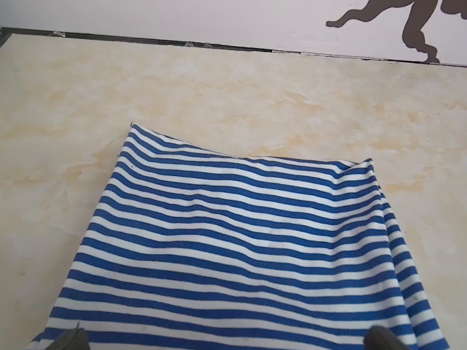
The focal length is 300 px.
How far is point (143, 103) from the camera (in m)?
0.304
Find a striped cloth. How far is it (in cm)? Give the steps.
Location: (240, 268)
Edges: (72, 265), (435, 320)
Apparent size = √((435 - 72)² + (320 - 265)²) = 367 px
Physical size ≈ 21.8 cm
Depth = focal length × physical size / apparent size = 300 × 21.8 / 367 = 17.8 cm
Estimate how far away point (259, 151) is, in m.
0.278
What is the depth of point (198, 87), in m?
0.334
